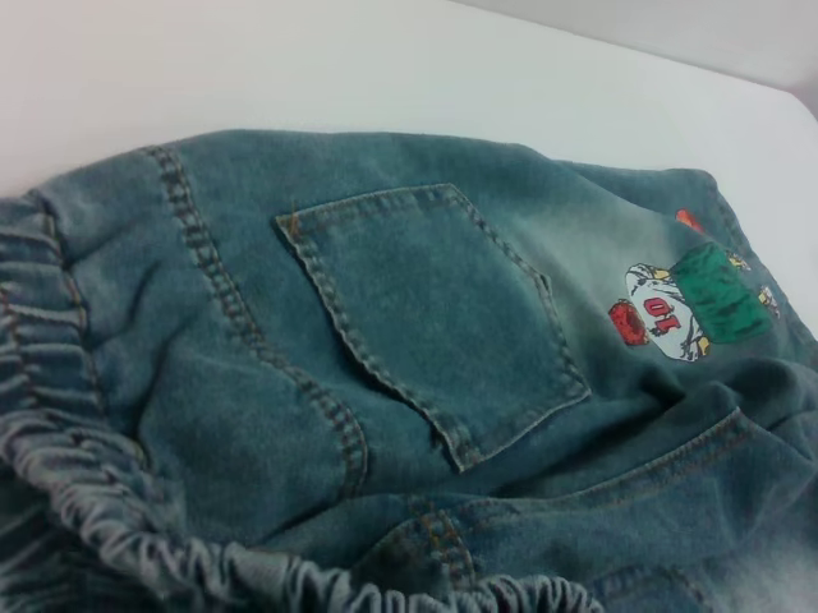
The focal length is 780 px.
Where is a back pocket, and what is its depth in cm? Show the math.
Location: (436, 305)
Opposite edges: (370, 194), (523, 433)
Size in the image = √((523 − 370)² + (433 − 194)²) = 284 px
Physical size ≈ 11.4 cm
Distance from the camera = focal length × physical size ÷ size in the image = 780 × 11.4 ÷ 284 = 31.3 cm
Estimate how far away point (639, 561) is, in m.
0.259
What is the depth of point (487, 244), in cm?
35.5
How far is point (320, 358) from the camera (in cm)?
26.5
